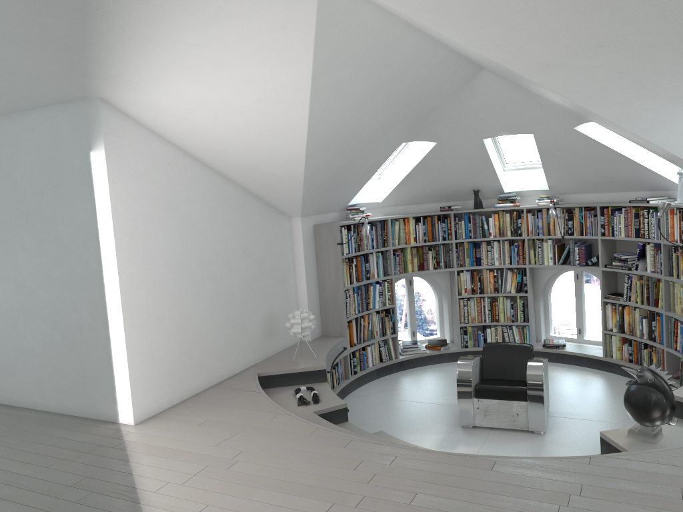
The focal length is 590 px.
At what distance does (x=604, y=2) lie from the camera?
9.65 ft

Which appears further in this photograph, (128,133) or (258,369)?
(258,369)

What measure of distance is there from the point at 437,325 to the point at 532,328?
30.2 feet

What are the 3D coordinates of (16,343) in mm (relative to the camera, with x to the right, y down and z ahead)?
(-2941, 954, 5347)

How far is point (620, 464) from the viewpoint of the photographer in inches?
140

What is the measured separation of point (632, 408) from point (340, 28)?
327 centimetres

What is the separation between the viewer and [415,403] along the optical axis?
6.64 meters

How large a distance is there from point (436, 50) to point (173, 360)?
3.45m

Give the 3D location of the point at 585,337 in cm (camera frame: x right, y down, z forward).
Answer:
(792, 321, 1922)

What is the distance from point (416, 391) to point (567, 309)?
23904mm

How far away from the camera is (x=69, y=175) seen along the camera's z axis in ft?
15.7

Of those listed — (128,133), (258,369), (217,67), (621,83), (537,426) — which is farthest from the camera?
(258,369)

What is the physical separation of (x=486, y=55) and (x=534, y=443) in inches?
145

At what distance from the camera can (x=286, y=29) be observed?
136 inches

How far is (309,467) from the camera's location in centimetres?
382

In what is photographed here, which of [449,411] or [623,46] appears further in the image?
[449,411]

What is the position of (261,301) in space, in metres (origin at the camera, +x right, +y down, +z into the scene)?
(-0.86, 0.68, 6.37)

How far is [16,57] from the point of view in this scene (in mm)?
4112

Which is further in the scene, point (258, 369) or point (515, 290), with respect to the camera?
point (515, 290)

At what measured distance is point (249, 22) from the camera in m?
3.43

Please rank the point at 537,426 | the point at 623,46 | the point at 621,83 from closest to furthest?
the point at 623,46
the point at 621,83
the point at 537,426

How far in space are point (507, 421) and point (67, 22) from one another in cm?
497

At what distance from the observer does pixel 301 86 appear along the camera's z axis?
13.3ft
